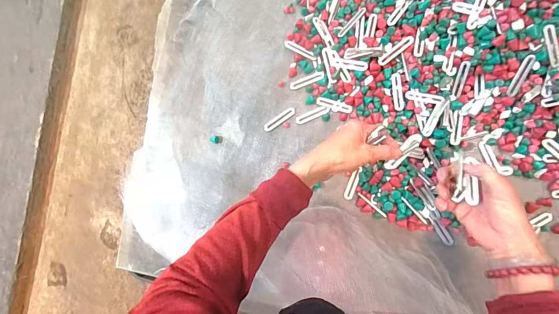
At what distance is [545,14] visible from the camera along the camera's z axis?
1.360 ft

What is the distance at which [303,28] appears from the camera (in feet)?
1.72

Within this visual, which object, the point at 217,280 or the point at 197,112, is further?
the point at 197,112

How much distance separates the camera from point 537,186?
45.8 cm

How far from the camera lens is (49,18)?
0.74 meters

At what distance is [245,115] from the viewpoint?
540 millimetres

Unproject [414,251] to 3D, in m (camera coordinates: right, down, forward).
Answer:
(0.181, 0.127, 0.417)

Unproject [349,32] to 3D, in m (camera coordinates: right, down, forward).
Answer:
(0.112, -0.199, 0.498)

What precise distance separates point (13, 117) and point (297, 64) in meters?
0.69

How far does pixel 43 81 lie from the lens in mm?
736

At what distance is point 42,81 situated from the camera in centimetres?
73.6

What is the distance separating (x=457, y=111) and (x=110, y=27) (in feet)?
2.59

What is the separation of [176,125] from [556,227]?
60.9 cm

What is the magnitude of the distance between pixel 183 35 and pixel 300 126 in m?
0.27

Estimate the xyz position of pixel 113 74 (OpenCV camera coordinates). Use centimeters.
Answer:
(-40.0, -19.9, 75.2)

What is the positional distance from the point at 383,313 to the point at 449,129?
0.28m

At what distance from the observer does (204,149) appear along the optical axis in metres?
0.54

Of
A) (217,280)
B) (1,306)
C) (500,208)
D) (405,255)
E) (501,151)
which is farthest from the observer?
(1,306)

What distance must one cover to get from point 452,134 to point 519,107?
0.10m

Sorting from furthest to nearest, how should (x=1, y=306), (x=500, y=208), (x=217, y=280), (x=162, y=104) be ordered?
1. (x=1, y=306)
2. (x=162, y=104)
3. (x=500, y=208)
4. (x=217, y=280)

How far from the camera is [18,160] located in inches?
29.09

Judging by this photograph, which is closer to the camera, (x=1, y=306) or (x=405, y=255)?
(x=405, y=255)

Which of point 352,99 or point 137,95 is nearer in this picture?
point 352,99
